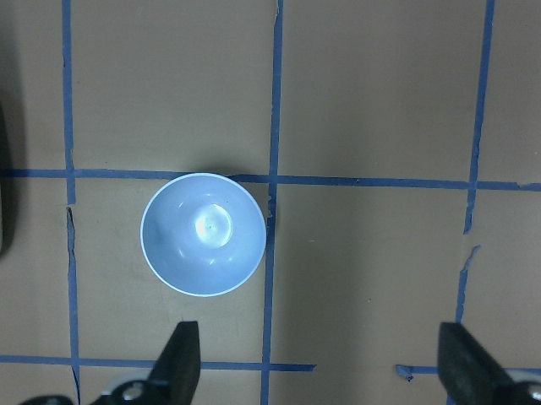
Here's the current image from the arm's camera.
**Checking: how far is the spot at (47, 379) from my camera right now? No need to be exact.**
Looks like 500 millimetres.

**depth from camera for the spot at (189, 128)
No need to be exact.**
Roughly 462 millimetres from the viewpoint.

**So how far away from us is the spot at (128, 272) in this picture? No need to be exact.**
I'd estimate 484 millimetres.

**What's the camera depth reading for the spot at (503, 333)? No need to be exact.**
Its depth is about 494 millimetres.

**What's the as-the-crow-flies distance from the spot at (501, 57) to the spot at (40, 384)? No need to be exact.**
It's about 695 millimetres.

